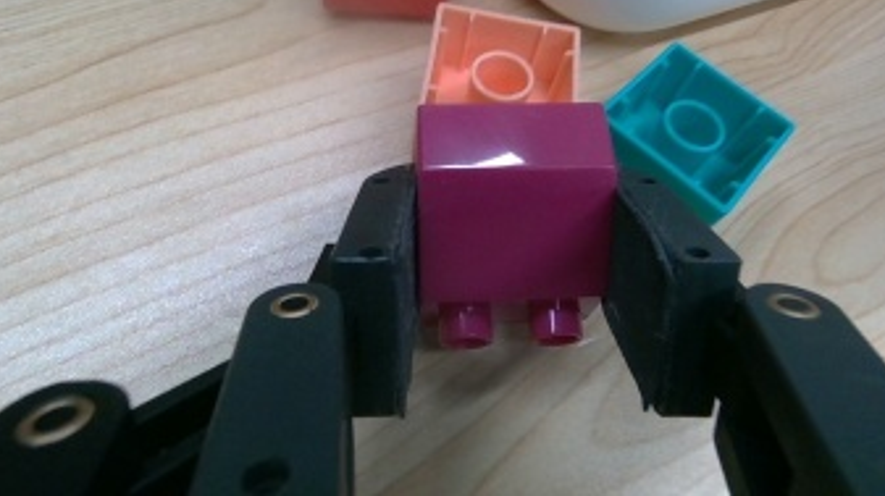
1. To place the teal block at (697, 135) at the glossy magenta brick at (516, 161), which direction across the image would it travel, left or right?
left
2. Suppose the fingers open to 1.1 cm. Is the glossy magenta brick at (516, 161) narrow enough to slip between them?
no
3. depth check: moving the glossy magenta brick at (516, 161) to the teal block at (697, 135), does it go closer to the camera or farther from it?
farther
